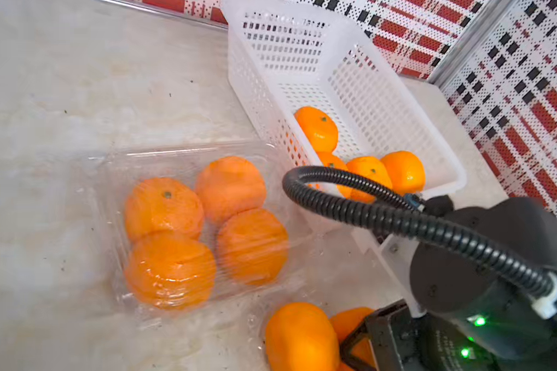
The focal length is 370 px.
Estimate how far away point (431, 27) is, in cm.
83.8
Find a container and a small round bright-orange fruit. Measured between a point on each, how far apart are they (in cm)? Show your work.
Container: pixel (117, 171), depth: about 39.6 cm
Small round bright-orange fruit: pixel (251, 235), depth: about 36.4 cm
Gap across the image: about 16.2 cm
Depth gap = 39.6 - 36.4 = 3.2 cm
Total distance = sqrt(gap across the image^2 + depth gap^2) = sqrt(16.2^2 + 3.2^2) = 16.5 cm
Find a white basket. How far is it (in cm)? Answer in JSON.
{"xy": [303, 56], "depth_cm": 62.4}
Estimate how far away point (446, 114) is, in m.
0.855
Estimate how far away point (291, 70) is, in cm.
62.8
